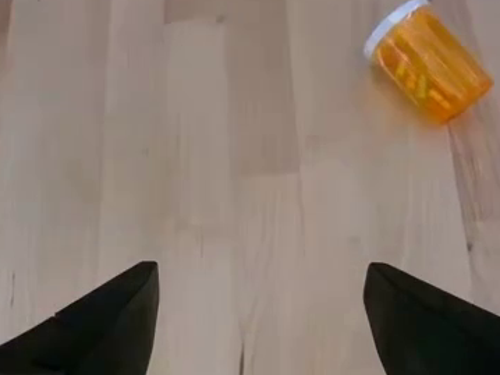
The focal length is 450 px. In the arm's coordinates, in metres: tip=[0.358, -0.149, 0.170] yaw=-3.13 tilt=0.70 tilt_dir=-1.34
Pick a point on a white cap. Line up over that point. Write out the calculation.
White cap: pixel (405, 10)
Going straight down, the gripper lands at: (291, 335)
Gap right in the picture ≈ 0.079 m
Gap up in the picture ≈ 0.178 m
Picture right, in the arm's axes = (cos(yaw), sin(yaw)) = (cos(-3.13), sin(-3.13)) = (-1.000, -0.012)
Picture up, in the arm's axes = (-sin(yaw), cos(yaw)) = (0.012, -1.000)
Move = gap right · picture right + gap up · picture up = 0.079 · (-1.000, -0.012) + 0.178 · (0.012, -1.000) = (-0.077, -0.179) m
New position = tip + move = (0.358, -0.149) + (-0.077, -0.179) = (0.281, -0.328) m
Length of the move = √((-0.077)² + (-0.179)²) = 0.195 m
Lined up before the move (within 0.02 m)? 0.195 ≥ 0.02, so no
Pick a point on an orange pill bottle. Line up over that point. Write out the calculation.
Orange pill bottle: pixel (412, 46)
Going straight down, the gripper lands at: (291, 335)
Gap right in the picture ≈ 0.083 m
Gap up in the picture ≈ 0.160 m
Picture right, in the arm's axes = (cos(yaw), sin(yaw)) = (cos(-3.13), sin(-3.13)) = (-1.000, -0.012)
Picture up, in the arm's axes = (-sin(yaw), cos(yaw)) = (0.012, -1.000)
Move = gap right · picture right + gap up · picture up = 0.083 · (-1.000, -0.012) + 0.160 · (0.012, -1.000) = (-0.081, -0.161) m
New position = tip + move = (0.358, -0.149) + (-0.081, -0.161) = (0.277, -0.310) m
Length of the move = √((-0.081)² + (-0.161)²) = 0.180 m
Lined up before the move (within 0.02 m)? 0.180 ≥ 0.02, so no
